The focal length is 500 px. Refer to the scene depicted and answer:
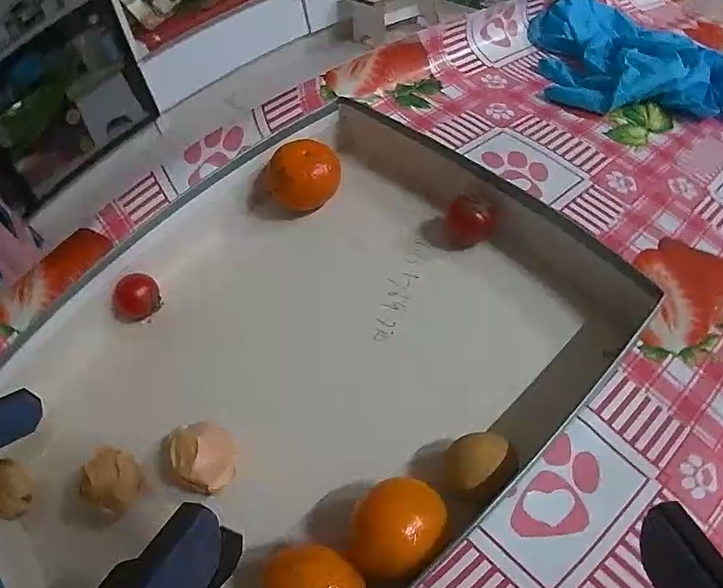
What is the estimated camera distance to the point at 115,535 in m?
0.18

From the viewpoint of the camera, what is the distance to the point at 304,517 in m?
0.18

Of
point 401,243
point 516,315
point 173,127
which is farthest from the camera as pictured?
point 173,127

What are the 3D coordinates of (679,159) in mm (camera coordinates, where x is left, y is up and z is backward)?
(-200, 95, -269)

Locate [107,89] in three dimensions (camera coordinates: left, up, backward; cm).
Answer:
(73.3, 60.1, -121.9)

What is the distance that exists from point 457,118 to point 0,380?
1.023ft

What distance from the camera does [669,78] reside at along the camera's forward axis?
27.9 cm

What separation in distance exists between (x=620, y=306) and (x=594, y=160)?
0.405 feet

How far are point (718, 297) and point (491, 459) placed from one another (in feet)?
0.51

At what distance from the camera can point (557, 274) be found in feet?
0.71

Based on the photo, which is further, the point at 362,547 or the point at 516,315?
the point at 516,315

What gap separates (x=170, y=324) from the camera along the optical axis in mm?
241

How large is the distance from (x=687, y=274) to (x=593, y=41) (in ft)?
0.73

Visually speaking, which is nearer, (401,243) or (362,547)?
(362,547)

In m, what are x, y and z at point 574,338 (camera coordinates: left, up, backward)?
(-0.092, -0.018, -0.202)

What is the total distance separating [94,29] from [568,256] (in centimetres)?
142.1

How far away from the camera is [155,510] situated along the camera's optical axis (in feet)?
0.61

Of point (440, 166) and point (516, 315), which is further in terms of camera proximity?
point (440, 166)

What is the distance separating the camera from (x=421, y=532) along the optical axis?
0.14 meters

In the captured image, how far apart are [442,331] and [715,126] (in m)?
0.28

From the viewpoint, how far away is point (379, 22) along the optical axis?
1.45m

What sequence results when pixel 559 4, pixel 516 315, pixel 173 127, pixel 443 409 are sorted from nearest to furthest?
pixel 443 409, pixel 516 315, pixel 559 4, pixel 173 127

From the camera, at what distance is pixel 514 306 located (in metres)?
0.22
